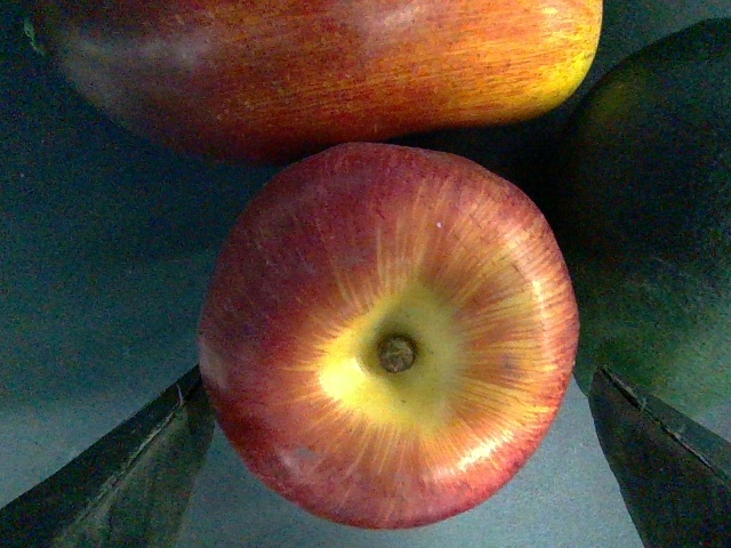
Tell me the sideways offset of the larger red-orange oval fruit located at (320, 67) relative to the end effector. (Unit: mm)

Left by 16 millimetres

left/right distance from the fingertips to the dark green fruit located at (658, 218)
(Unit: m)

Right by 0.048 metres

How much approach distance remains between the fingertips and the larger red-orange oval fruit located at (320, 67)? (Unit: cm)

About 1.1 centimetres

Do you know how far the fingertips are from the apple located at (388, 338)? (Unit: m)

About 0.027 metres

